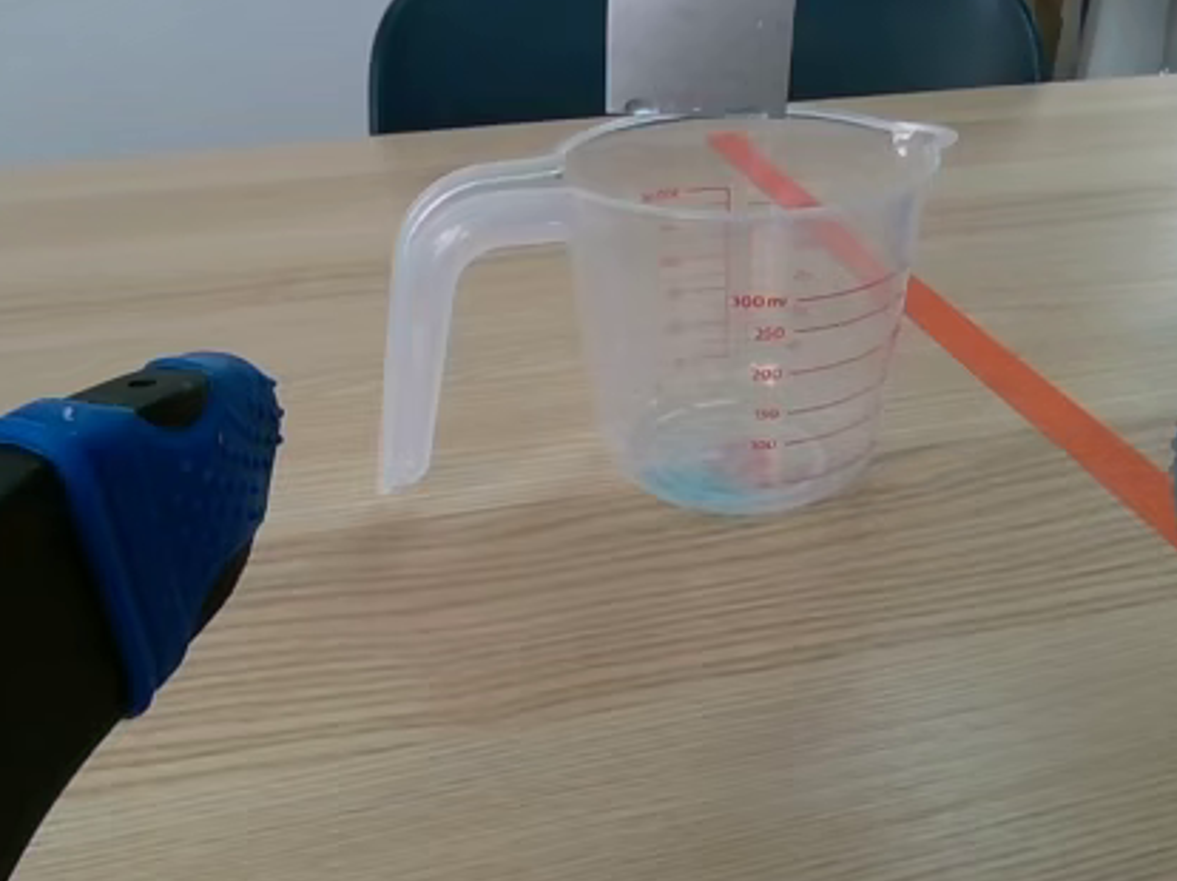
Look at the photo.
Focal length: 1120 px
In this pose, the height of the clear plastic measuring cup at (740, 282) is 8.8 cm.
